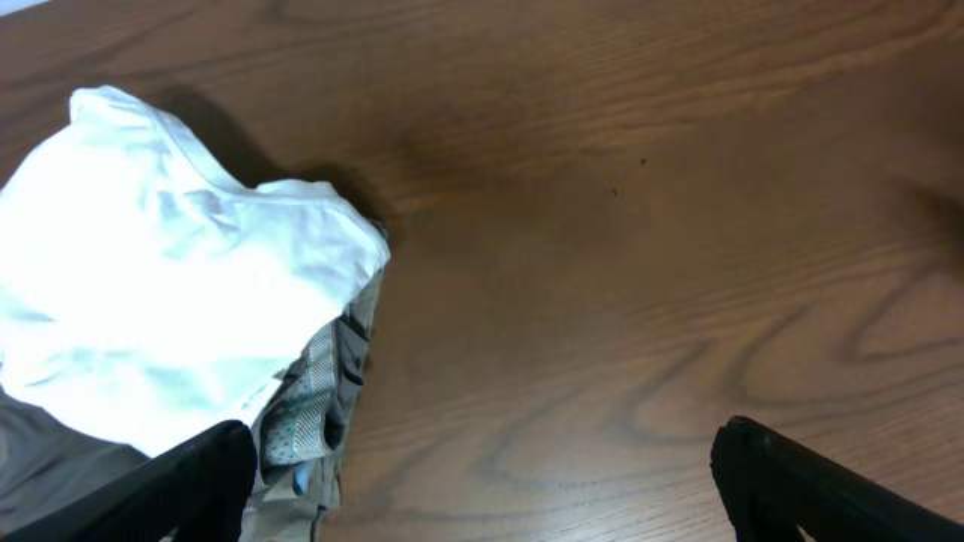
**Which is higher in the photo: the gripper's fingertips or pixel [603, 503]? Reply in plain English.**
In the photo, the gripper's fingertips appear higher than pixel [603, 503].

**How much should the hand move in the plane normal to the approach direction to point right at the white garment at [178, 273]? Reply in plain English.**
It's 197 millimetres left and 66 millimetres down.

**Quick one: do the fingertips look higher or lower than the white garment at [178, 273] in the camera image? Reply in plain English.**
The fingertips are lower in the camera image.

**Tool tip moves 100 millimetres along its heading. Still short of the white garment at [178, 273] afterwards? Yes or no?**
Yes

